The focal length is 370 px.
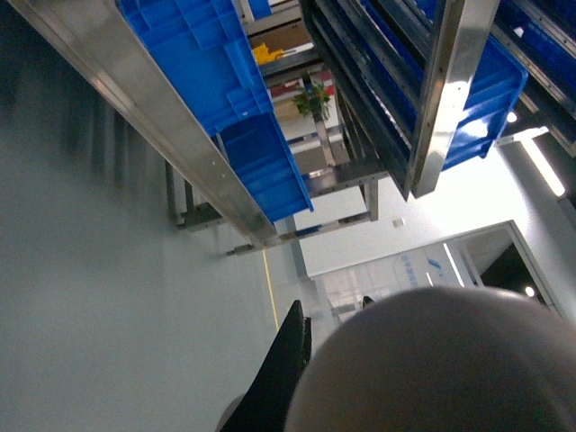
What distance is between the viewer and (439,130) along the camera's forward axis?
872 mm

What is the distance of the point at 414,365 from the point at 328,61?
155.0 cm

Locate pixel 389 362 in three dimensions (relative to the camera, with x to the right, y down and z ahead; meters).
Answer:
(0.019, 0.028, 0.074)

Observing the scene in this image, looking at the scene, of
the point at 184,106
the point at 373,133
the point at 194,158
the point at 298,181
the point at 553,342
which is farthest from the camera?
the point at 373,133

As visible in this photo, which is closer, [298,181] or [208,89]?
[208,89]

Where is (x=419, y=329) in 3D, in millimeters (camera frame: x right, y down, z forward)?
(26, 22, 77)

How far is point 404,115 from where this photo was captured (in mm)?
1085

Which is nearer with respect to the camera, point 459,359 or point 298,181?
point 459,359

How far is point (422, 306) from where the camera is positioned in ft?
0.270

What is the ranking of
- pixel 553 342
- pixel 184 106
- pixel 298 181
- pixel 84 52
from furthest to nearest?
pixel 298 181 → pixel 184 106 → pixel 84 52 → pixel 553 342

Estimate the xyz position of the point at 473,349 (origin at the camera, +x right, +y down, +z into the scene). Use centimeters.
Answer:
(3.4, 2.4, 7.1)

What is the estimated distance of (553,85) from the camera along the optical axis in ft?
3.977

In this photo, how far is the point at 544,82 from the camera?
123.9 cm

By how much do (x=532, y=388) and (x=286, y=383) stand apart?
1.93 inches

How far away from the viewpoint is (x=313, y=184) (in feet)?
4.485

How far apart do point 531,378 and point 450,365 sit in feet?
0.044

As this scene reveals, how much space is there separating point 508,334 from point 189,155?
2.528ft

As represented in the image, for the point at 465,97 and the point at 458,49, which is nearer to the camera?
the point at 458,49

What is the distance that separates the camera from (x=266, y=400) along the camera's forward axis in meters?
0.080

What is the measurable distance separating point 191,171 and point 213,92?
218 mm

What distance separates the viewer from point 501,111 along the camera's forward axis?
954mm

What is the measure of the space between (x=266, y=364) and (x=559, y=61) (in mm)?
1509

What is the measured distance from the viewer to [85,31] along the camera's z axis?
1.619 feet
